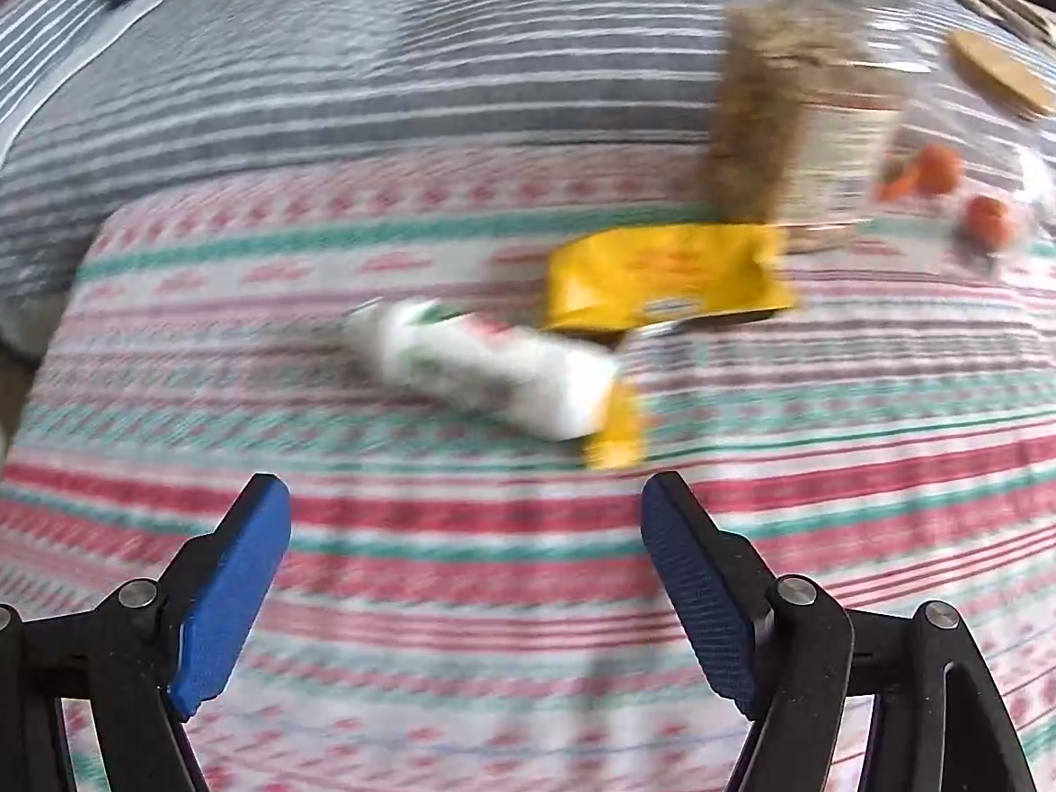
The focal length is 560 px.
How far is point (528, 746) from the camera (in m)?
0.15
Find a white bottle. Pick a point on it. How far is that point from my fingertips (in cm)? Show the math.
Where the fingertips would meet: pixel (471, 488), depth ≈ 12.9 cm
White bottle: pixel (541, 383), depth ≈ 20.5 cm
Forward = object depth − fingertip depth = 20.5 − 12.9 = 7.6 cm
Right of the fingertips ≈ 2.6 cm
Down from the fingertips ≈ -1.9 cm
Total distance = √(forward² + right² + down²) = √(7.6² + 2.6² + (-1.9)²) = 8.3 cm
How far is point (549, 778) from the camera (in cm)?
14.5
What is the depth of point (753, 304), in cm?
22.8
